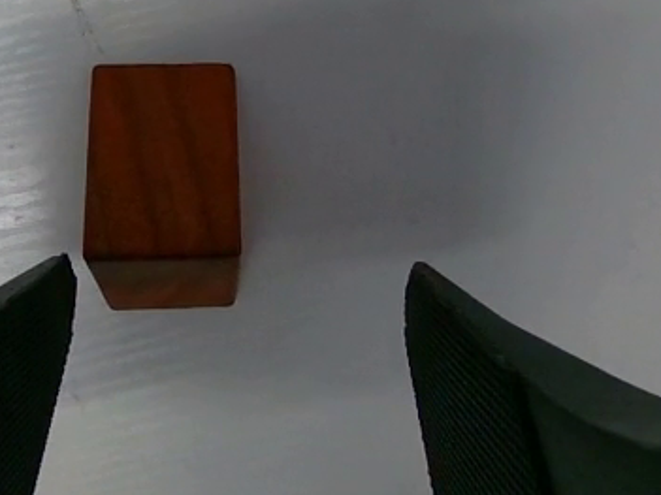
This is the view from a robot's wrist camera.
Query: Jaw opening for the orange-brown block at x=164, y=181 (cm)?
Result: 3.0 centimeters
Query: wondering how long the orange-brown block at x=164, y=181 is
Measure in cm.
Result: 5.5 centimeters
